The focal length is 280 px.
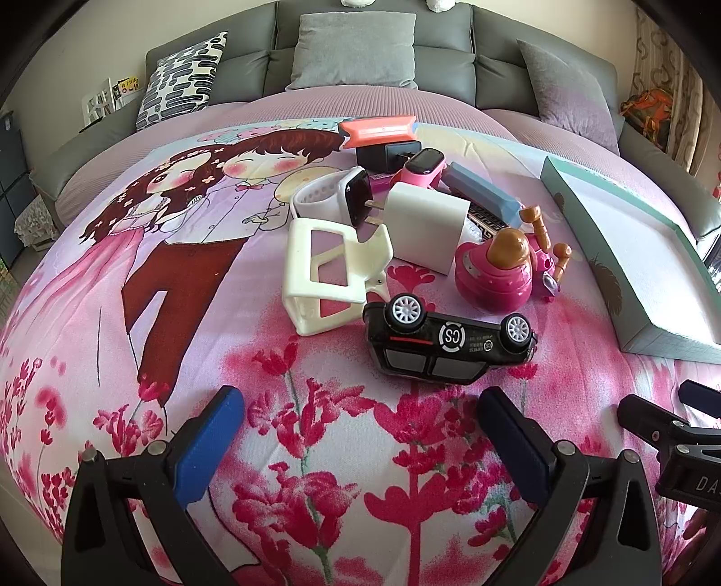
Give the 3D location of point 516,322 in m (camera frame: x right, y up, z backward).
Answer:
(0.059, -0.004, -0.092)

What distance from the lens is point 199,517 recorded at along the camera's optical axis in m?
0.069

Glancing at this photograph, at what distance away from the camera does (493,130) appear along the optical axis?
1.370ft

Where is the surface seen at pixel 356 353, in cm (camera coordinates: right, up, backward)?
(-0.1, -1.9, -11.9)

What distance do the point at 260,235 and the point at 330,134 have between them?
20.6 centimetres

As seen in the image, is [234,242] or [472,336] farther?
[234,242]

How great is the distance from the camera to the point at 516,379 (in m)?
0.109

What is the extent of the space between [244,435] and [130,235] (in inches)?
8.33

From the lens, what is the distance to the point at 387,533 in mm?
71

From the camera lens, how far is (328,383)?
110 mm

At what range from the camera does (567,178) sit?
0.749ft

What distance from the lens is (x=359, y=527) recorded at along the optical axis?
7.2 centimetres

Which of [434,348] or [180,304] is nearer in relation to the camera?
[434,348]

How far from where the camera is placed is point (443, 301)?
0.138m

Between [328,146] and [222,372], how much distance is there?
25.6 cm

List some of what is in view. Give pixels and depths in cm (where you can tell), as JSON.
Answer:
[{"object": "blue block", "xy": [485, 194], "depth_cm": 16.6}, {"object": "white smartwatch", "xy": [334, 196], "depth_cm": 15.4}, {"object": "cream plastic clip stand", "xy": [331, 280]}, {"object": "black toy car", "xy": [446, 345], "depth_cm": 9.3}, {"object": "patterned pillow", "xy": [180, 77]}, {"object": "white charger", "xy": [428, 221], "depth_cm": 13.0}]

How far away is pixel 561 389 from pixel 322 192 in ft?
0.648
